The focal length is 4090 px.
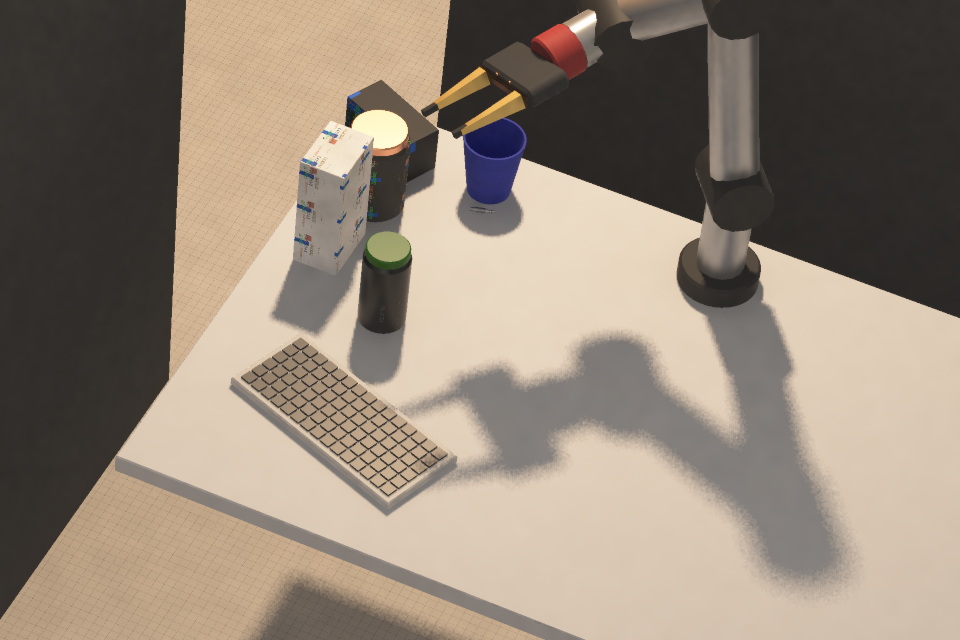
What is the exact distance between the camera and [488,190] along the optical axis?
18.890 feet

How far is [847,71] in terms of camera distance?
5.956 meters

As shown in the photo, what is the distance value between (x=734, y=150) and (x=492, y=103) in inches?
34.52

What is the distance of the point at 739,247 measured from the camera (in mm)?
5630

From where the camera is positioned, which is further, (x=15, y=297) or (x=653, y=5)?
(x=15, y=297)

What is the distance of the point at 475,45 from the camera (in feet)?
20.441

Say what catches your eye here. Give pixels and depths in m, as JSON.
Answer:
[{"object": "cup", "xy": [493, 160], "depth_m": 5.703}, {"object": "keyboard", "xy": [344, 420], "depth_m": 5.447}]

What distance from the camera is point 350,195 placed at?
5.581 m

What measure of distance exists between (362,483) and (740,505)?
1.651 ft

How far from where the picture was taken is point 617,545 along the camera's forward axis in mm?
5357

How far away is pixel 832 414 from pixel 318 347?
27.71 inches

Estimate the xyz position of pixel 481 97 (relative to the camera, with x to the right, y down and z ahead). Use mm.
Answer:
(2, -343, 6297)

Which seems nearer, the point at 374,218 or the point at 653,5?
the point at 653,5

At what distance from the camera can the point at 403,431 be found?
214.31 inches

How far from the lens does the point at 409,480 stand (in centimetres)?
538.3

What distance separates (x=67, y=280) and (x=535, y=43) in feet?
2.881

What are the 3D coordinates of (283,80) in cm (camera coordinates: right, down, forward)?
(-33.8, -41.2, 703.4)
